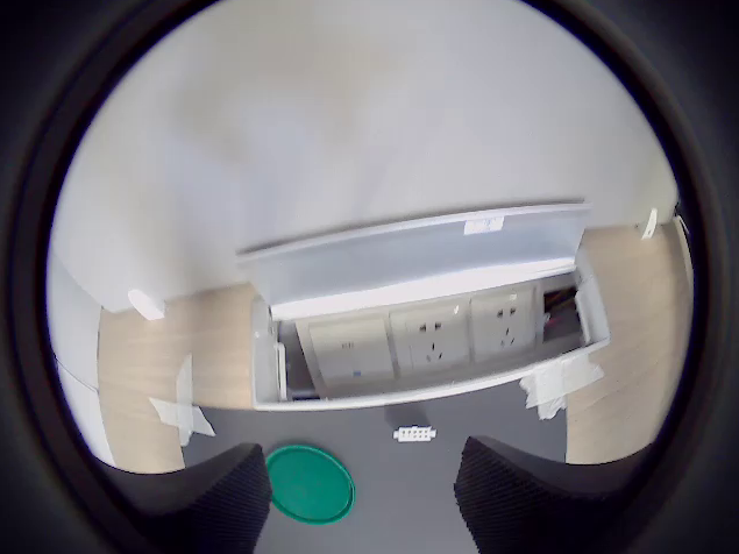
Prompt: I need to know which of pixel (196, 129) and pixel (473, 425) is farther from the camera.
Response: Pixel (473, 425), by depth.

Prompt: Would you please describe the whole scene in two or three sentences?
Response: A long white box with a raised flap sits at the edge of a dark grey mat on a light wooden surface, with power sockets visible inside it. On the mat in front are a round green disc with a raised rim and a small white piece with rows of holes. Two dark gripper fingers reach in from the bottom, and a pale wall or panel fills the background.

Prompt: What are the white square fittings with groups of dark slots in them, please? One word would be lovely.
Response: Sockets

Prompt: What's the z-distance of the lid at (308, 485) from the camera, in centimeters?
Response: Close to 22 centimetres.

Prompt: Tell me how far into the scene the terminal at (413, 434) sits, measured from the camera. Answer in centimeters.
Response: Approximately 22 centimetres.

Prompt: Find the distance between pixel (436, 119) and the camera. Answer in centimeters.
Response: Roughly 16 centimetres.

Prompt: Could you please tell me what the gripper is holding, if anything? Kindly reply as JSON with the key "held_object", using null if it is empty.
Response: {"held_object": null}

